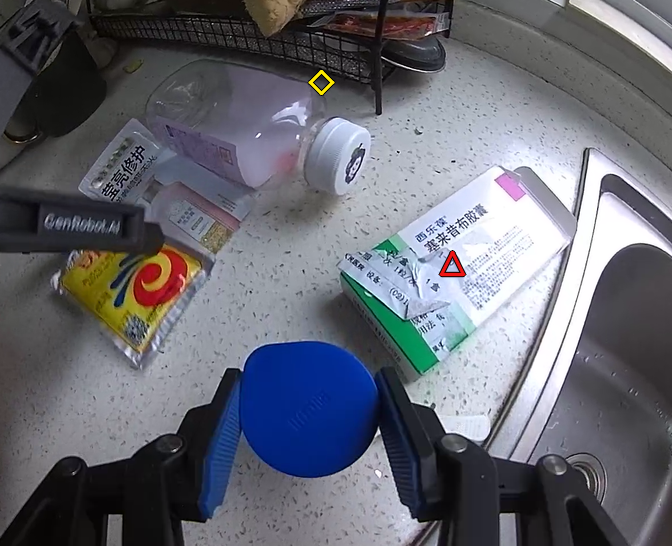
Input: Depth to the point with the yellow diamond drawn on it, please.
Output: The z-distance from the camera to the point with the yellow diamond drawn on it is 25.7 cm.
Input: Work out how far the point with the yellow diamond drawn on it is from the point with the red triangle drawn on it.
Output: The point with the red triangle drawn on it lies at a distance from the point with the yellow diamond drawn on it of about 19.3 cm.
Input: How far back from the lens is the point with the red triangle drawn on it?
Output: The point with the red triangle drawn on it sits 15.5 cm from the camera.
